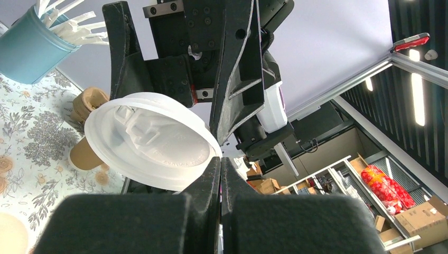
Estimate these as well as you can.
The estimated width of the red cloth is 0.390m.
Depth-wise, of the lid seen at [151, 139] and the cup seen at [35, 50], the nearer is the lid.
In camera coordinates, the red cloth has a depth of 3.561m.
